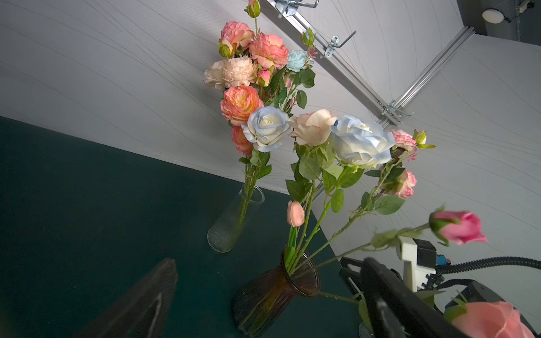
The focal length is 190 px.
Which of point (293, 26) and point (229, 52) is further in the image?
point (293, 26)

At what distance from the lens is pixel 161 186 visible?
1.889ft

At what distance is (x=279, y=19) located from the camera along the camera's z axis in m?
0.510

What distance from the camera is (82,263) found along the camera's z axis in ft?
1.174

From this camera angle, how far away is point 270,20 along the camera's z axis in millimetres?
510

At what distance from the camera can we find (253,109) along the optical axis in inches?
13.03

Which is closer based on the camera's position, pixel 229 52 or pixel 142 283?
pixel 142 283

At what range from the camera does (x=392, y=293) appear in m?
0.073

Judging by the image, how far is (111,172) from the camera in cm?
51.7

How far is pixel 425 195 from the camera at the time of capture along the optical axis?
68.5 centimetres

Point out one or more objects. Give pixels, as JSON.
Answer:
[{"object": "clear vase", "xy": [232, 222]}]

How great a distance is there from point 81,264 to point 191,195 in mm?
293

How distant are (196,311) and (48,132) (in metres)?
0.569

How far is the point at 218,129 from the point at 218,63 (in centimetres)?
31.5

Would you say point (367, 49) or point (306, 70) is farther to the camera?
point (367, 49)

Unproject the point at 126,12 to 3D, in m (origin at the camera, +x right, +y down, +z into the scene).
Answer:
(-0.323, -0.326, 0.432)

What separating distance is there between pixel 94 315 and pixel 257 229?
437 mm

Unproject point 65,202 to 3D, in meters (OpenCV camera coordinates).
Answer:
(-0.439, 0.078, 0.409)
